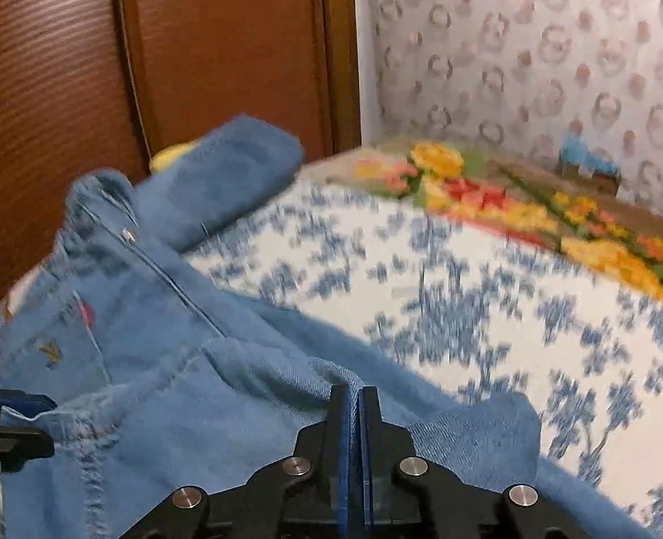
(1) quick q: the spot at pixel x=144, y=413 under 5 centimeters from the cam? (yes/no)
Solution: no
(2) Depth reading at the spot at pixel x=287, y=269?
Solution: roughly 27.8 centimeters
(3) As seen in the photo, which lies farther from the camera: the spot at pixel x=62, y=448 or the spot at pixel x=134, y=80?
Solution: the spot at pixel x=134, y=80
